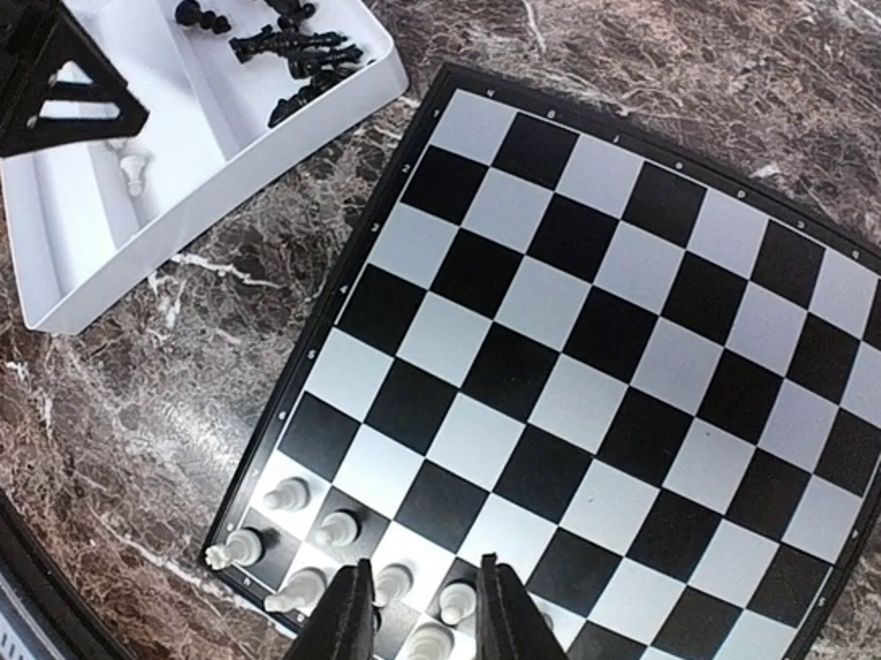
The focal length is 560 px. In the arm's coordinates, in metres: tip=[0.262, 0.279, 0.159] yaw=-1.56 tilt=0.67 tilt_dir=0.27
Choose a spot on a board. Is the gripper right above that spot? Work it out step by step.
Board: pixel (587, 361)
Where the gripper would land: (491, 493)
Gap right in the image ≈ 0.041 m
Gap up in the image ≈ 0.054 m
Image right, in the arm's axes = (cos(yaw), sin(yaw)) = (cos(-1.56), sin(-1.56)) = (0.011, -1.000)
Image up, in the arm's axes = (-sin(yaw), cos(yaw)) = (1.000, 0.011)
Move = gap right × image right + gap up × image up = 0.041 × (0.011, -1.000) + 0.054 × (1.000, 0.011) = (0.054, -0.040) m
Target = tip + move = (0.262, 0.279) + (0.054, -0.040) = (0.316, 0.239) m
Length of the move = √(0.054² + (-0.040)²) = 0.067 m
Lined up (within 0.02 m)? 0.067 ≥ 0.02, so no
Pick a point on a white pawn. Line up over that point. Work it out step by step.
White pawn: pixel (241, 549)
Where the gripper would land: (491, 493)
Gap right in the image ≈ -0.113 m
Gap up in the image ≈ -0.031 m
Image right, in the arm's axes = (cos(yaw), sin(yaw)) = (cos(-1.56), sin(-1.56)) = (0.011, -1.000)
Image up, in the arm's axes = (-sin(yaw), cos(yaw)) = (1.000, 0.011)
Move = gap right × image right + gap up × image up = -0.113 × (0.011, -1.000) + (-0.031) × (1.000, 0.011) = (-0.032, 0.113) m
Target = tip + move = (0.262, 0.279) + (-0.032, 0.113) = (0.230, 0.392) m
Length of the move = √((-0.032)² + 0.113²) = 0.117 m
Lined up already (within 0.02 m)? 0.117 ≥ 0.02, so no
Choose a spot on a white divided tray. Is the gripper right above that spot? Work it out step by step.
White divided tray: pixel (88, 240)
Where the gripper would land: (491, 493)
Gap right in the image ≈ -0.254 m
Gap up in the image ≈ 0.139 m
Image right, in the arm's axes = (cos(yaw), sin(yaw)) = (cos(-1.56), sin(-1.56)) = (0.011, -1.000)
Image up, in the arm's axes = (-sin(yaw), cos(yaw)) = (1.000, 0.011)
Move = gap right × image right + gap up × image up = -0.254 × (0.011, -1.000) + 0.139 × (1.000, 0.011) = (0.136, 0.256) m
Target = tip + move = (0.262, 0.279) + (0.136, 0.256) = (0.398, 0.535) m
Length of the move = √(0.136² + 0.256²) = 0.290 m
Lined up (within 0.02 m)? 0.290 ≥ 0.02, so no
